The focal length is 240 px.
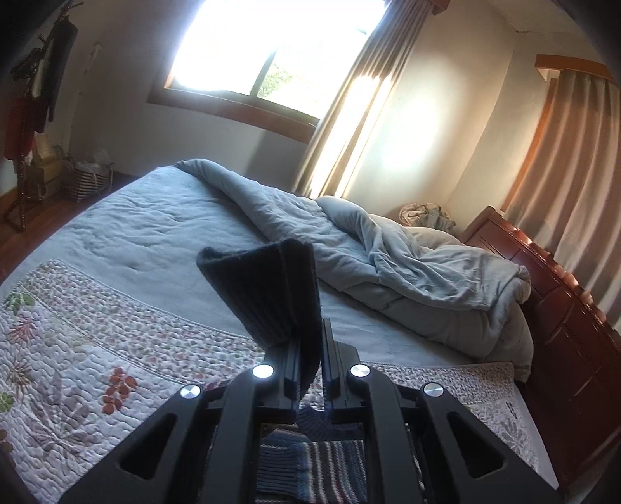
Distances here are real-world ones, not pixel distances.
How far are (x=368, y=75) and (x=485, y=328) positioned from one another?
5.122 ft

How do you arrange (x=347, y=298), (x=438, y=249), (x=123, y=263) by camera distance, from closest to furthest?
(x=123, y=263) < (x=347, y=298) < (x=438, y=249)

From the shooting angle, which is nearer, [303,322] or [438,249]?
[303,322]

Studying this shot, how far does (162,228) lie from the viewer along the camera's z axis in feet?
2.225

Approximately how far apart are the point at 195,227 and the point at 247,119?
42.81 inches

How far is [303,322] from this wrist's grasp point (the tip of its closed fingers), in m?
0.028

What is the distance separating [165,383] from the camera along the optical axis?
0.333 metres

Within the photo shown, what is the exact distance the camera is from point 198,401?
0.205ft

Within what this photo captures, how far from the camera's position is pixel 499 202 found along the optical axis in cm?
126.1

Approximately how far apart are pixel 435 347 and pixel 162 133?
6.833ft

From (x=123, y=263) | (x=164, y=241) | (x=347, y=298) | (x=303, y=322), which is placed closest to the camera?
(x=303, y=322)

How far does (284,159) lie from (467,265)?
1351mm

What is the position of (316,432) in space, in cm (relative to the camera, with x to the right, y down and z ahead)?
(1.1, 31.3, 36.3)

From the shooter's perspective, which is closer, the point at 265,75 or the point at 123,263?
the point at 123,263

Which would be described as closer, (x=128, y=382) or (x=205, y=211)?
(x=128, y=382)

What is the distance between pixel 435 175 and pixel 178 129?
2.053 m

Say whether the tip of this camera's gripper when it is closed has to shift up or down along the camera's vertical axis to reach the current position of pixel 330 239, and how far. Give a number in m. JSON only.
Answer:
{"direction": "up", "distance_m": 0.128}

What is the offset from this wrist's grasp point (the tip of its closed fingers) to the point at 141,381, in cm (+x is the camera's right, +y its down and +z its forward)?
(-29.9, 17.4, 17.5)

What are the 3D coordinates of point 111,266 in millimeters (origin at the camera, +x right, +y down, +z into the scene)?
(-521, 5, 465)

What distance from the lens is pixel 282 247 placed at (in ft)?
0.312

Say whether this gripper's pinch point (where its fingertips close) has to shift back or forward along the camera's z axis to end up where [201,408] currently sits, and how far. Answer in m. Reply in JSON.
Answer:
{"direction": "back", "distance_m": 0.070}

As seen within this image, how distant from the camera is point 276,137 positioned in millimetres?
1493

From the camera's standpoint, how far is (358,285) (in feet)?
2.592

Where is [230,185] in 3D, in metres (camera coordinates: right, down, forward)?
(-0.350, -0.346, 0.965)

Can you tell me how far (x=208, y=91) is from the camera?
1.263 meters

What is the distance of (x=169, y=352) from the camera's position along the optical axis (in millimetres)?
393

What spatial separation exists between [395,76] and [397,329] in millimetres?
1578
